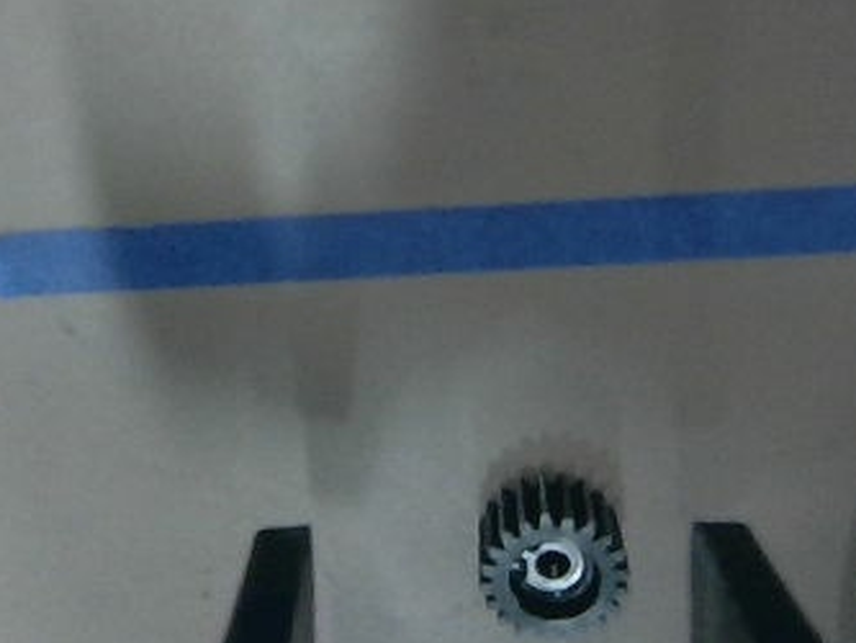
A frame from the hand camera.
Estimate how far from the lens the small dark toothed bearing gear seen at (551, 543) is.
Roughly 17.3 cm from the viewpoint.

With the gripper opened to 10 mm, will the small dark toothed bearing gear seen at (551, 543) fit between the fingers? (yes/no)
no

